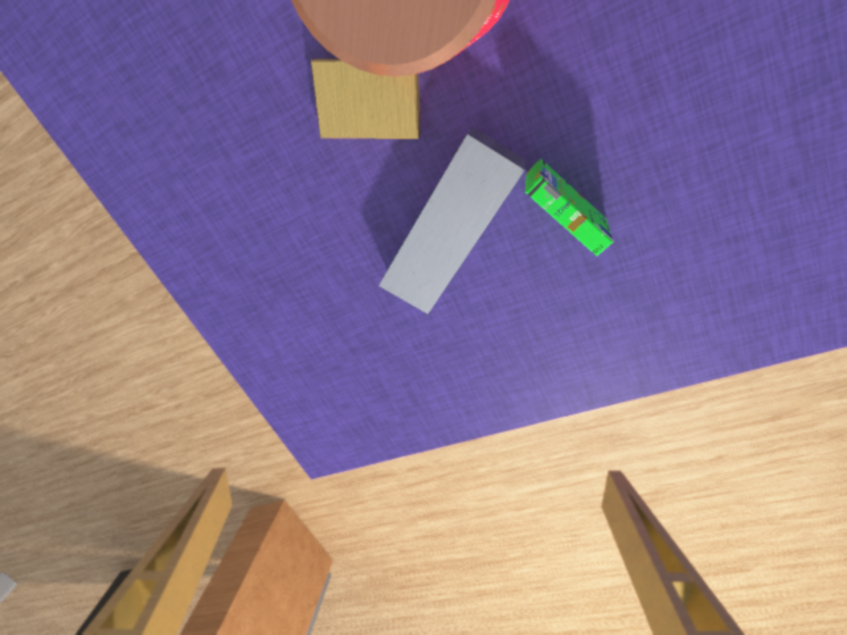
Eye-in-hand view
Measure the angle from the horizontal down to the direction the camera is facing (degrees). roughly 58 deg
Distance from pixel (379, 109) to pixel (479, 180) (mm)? roughly 66 mm
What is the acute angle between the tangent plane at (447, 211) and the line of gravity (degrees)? roughly 90 deg
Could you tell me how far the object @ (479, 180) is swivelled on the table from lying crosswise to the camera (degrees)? roughly 61 deg
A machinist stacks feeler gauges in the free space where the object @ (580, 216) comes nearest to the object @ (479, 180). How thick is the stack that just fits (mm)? roughly 5 mm
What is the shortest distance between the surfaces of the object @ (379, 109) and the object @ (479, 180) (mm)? roughly 21 mm
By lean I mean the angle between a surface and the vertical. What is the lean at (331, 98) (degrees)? roughly 90 deg
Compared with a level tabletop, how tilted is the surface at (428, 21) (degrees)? roughly 0 deg
